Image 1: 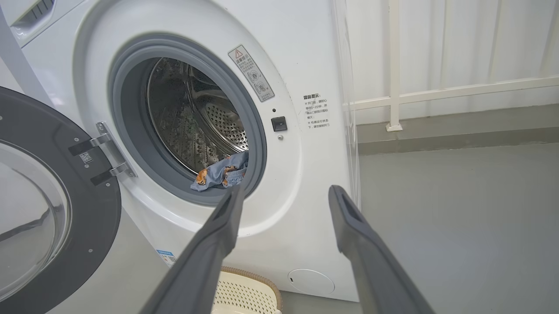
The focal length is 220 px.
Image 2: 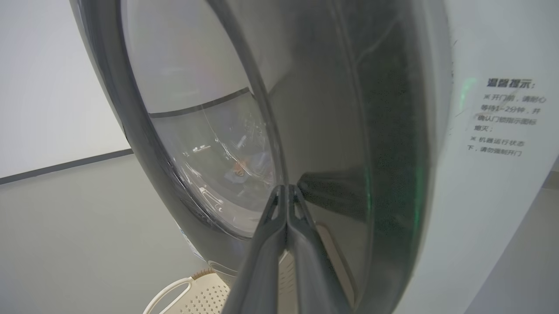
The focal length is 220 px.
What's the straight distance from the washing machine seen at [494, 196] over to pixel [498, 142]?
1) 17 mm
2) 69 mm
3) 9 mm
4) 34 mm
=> 4) 34 mm
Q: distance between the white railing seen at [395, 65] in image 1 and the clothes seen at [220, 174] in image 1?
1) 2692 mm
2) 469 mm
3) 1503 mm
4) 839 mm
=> 4) 839 mm
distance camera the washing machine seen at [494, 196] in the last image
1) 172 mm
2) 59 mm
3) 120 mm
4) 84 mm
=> 3) 120 mm
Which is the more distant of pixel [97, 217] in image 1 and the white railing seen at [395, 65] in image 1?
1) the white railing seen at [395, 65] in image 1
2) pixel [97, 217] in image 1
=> 1) the white railing seen at [395, 65] in image 1
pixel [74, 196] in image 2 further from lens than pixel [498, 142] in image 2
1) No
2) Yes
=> 2) Yes
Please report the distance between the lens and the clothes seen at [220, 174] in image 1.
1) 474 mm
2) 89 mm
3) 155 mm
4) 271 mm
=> 1) 474 mm
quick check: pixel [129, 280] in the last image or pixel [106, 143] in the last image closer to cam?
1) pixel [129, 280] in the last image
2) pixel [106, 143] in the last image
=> 1) pixel [129, 280] in the last image
